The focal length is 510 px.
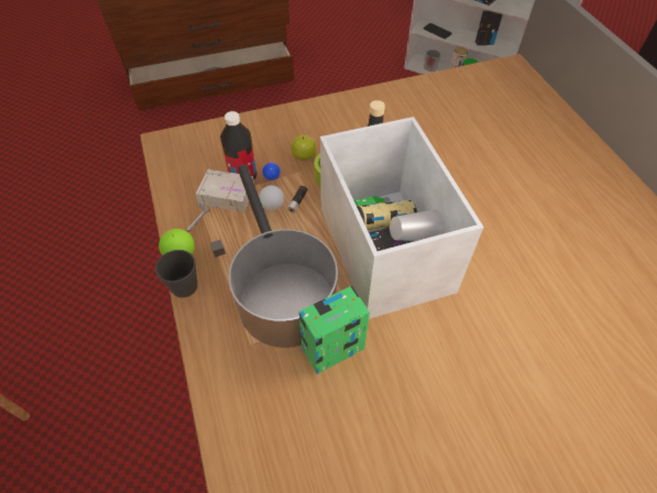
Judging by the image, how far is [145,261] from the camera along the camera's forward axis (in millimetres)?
2120

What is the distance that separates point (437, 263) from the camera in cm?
91.7

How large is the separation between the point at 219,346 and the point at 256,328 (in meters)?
0.099

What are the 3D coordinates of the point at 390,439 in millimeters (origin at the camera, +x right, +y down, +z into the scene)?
(106, 332, 874)

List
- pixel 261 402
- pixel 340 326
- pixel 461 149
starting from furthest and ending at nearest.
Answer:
pixel 461 149 > pixel 261 402 > pixel 340 326

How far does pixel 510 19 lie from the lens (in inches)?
101.87

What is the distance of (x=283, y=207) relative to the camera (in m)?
1.178

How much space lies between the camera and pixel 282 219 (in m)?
1.157

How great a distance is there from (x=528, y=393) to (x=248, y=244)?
1.928ft

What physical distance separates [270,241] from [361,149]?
10.56 inches

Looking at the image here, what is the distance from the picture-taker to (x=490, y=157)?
1277 mm

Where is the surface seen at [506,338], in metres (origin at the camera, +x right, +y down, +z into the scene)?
(0.347, 0.179, 0.985)

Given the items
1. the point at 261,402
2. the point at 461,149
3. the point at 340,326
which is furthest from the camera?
the point at 461,149

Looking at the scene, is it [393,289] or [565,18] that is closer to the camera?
[393,289]

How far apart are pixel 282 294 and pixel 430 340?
30.9cm

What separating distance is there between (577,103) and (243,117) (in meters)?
0.905

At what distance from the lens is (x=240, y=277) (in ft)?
3.301

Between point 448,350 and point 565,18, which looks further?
point 565,18

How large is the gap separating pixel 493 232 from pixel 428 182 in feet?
0.742

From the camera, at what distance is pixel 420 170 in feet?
3.434

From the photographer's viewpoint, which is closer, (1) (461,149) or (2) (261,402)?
(2) (261,402)

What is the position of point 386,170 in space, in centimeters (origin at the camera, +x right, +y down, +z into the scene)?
(12.9, -17.0, 112.6)

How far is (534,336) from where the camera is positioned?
988 millimetres
